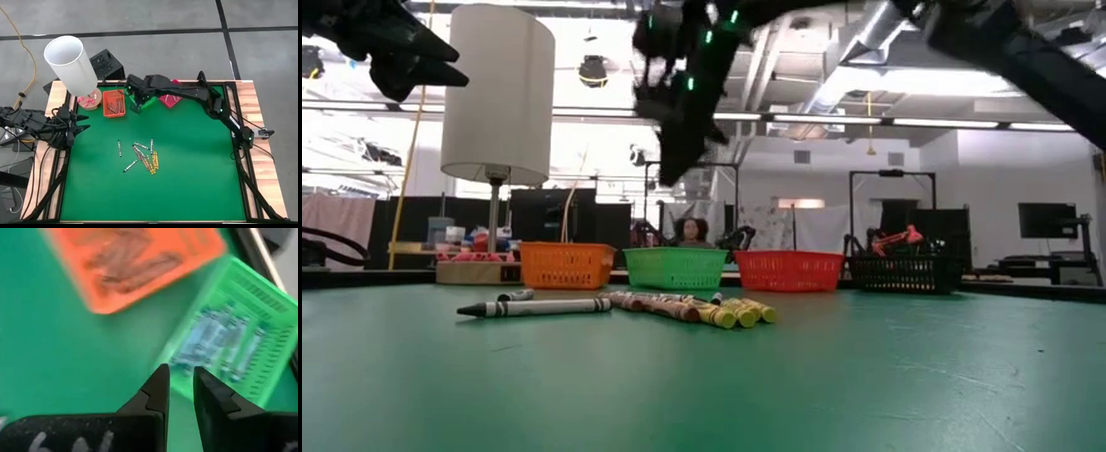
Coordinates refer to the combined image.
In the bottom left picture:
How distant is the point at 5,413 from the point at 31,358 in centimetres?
6.5

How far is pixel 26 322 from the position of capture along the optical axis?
25.5 centimetres

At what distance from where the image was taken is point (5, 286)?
0.861ft

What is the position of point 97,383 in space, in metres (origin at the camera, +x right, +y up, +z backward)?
(-0.061, -0.051, -0.244)

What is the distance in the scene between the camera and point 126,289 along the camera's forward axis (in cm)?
25.7

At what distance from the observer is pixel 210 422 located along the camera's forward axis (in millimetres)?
74

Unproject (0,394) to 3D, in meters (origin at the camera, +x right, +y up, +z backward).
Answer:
(-0.169, -0.062, -0.238)

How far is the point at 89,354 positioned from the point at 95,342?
1.7 cm

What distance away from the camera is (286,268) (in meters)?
1.207

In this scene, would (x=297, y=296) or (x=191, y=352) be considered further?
(x=297, y=296)

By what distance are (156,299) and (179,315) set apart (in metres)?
0.037

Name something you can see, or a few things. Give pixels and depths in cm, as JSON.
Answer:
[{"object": "green tray", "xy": [242, 346], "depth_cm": 24.6}]

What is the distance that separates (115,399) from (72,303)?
131 mm

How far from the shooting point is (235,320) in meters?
0.250

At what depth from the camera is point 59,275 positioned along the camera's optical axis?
0.868 feet

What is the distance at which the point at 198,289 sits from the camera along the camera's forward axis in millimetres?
268

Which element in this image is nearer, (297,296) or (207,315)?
(207,315)

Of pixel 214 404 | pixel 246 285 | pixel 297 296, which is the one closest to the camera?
pixel 214 404
